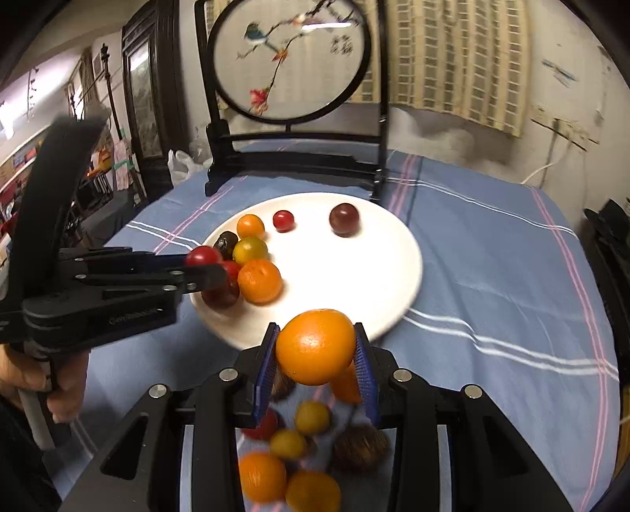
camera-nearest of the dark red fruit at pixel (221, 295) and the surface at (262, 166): The dark red fruit at pixel (221, 295)
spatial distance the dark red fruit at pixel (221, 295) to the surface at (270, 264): 0.058m
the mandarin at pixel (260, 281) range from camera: 0.229m
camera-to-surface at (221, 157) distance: 0.462m
